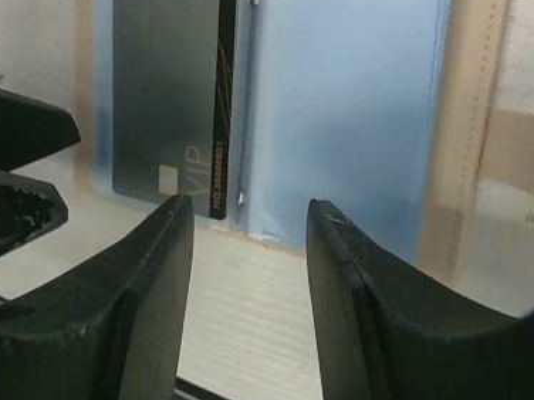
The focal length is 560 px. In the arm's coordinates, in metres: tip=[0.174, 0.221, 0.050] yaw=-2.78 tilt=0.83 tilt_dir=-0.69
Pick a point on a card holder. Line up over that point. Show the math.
Card holder: at (350, 98)
Spot straight below the gripper: (309, 176)
Error right in the image ~ 0.013 m
Error up in the image ~ 0.026 m
Image right, in the arm's axes = (cos(yaw), sin(yaw)) = (cos(-2.78), sin(-2.78)) = (-0.935, -0.354)
Image up, in the arm's axes = (-sin(yaw), cos(yaw)) = (0.354, -0.935)
Move = error right * image right + error up * image up = 0.013 * (-0.935, -0.354) + 0.026 * (0.354, -0.935) = (-0.003, -0.029) m
New position = tip + move = (0.174, 0.221) + (-0.003, -0.029) = (0.171, 0.192) m
Distance to move = sqrt((-0.003)**2 + (-0.029)**2) = 0.029 m
Lined up before moving (within 0.02 m)? 0.029 >= 0.02, so no
